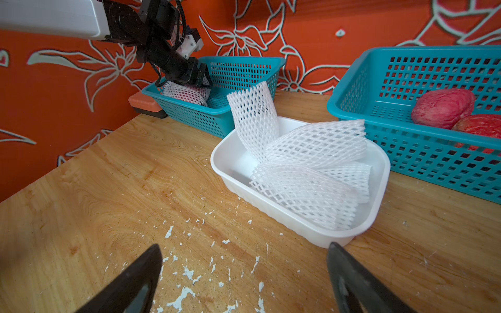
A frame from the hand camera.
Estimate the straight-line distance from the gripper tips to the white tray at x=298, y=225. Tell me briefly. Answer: From the end effector fingertips to the white tray at x=298, y=225 it is 13.5 centimeters.
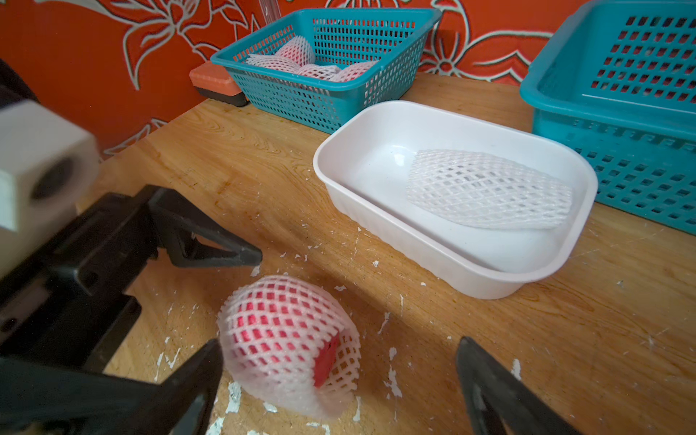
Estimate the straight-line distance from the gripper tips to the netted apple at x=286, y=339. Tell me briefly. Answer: From the end effector fingertips to the netted apple at x=286, y=339 it is 3.9 centimeters.
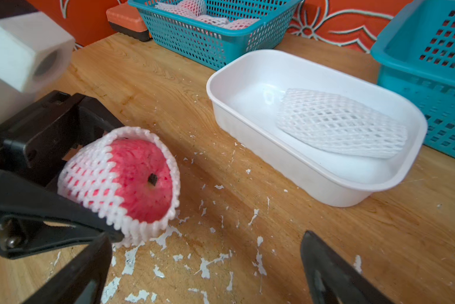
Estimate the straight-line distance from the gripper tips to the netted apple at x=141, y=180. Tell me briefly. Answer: From the end effector fingertips to the netted apple at x=141, y=180 it is 6.6 centimeters.
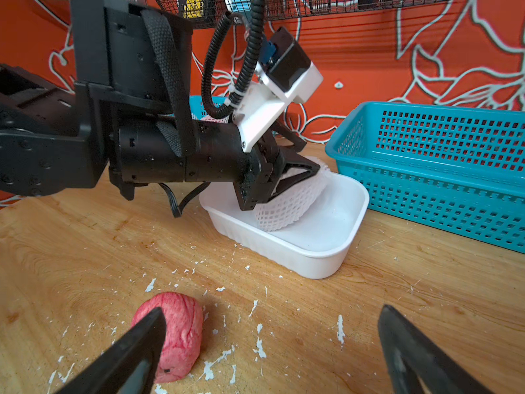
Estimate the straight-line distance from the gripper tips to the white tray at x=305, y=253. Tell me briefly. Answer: From the end effector fingertips to the white tray at x=305, y=253 it is 16.1 centimeters.
